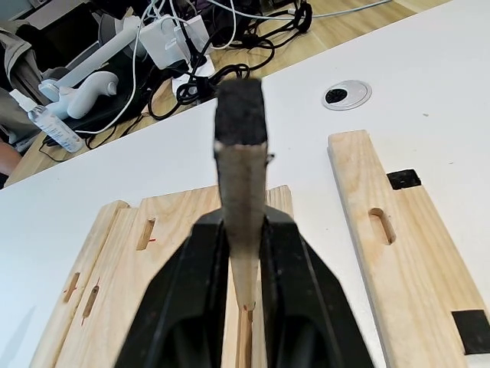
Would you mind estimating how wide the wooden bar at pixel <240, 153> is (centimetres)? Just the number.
1.3
